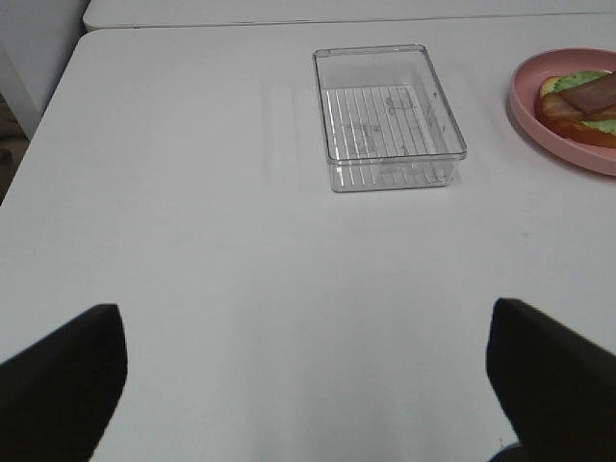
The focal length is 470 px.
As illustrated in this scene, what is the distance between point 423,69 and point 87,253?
1.351ft

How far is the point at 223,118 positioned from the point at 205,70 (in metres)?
0.10

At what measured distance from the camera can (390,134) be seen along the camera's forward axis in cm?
54.0

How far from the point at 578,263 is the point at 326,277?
22.4 cm

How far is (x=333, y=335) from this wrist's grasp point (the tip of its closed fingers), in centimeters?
26.9

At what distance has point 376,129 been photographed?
0.55m

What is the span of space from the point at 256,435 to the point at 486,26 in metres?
0.62

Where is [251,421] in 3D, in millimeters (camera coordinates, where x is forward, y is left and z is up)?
(339, 39, -150)

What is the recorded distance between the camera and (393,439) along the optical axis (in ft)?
1.08

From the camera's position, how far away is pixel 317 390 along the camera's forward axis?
13.86 inches

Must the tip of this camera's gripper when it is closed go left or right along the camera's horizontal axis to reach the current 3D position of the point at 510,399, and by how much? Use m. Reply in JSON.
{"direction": "right", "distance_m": 0.047}

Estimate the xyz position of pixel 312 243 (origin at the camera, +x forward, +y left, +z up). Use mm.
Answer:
(440, -6, -32)

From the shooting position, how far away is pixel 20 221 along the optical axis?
458mm

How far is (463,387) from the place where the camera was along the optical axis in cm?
35.4

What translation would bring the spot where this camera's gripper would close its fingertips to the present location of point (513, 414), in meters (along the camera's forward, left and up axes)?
(-0.011, -0.048, -0.015)

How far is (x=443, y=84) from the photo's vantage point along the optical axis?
1.967ft

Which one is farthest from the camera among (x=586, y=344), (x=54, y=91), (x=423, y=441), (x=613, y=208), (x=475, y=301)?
(x=54, y=91)

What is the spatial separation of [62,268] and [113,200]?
0.08 m

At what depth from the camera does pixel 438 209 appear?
467 mm

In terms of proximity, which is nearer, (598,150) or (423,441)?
(423,441)

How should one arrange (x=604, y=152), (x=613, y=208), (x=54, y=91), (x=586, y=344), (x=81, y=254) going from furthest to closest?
(x=54, y=91)
(x=604, y=152)
(x=613, y=208)
(x=81, y=254)
(x=586, y=344)

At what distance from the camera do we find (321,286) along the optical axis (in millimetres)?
410

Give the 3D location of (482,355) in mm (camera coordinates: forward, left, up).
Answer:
(369, -136, -112)

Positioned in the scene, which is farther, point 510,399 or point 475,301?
point 475,301

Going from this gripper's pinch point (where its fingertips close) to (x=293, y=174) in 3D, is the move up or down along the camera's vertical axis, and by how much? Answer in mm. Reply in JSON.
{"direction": "up", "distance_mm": 69}

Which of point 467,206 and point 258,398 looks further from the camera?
point 467,206
